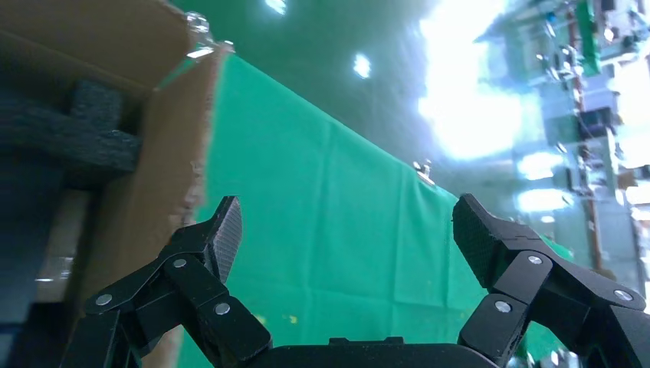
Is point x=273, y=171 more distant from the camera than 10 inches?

Yes.

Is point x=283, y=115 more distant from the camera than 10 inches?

Yes.

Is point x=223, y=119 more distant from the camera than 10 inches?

Yes.

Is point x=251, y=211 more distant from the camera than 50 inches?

No.

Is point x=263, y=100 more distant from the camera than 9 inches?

Yes.

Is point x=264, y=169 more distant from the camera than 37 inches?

No.

